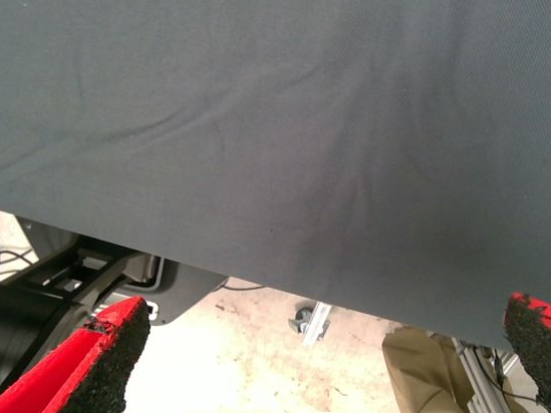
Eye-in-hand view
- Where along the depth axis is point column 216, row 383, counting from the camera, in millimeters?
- Estimated at 1517 mm.
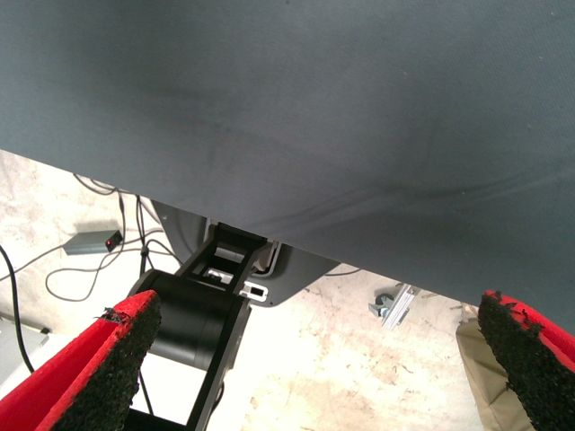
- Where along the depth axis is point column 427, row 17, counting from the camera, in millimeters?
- Estimated at 165 mm.
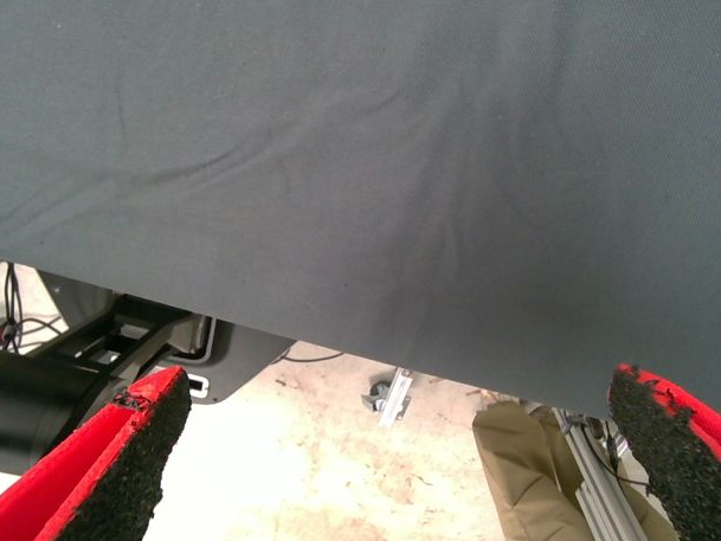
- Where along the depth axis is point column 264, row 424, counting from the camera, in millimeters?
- Estimated at 1436 mm.
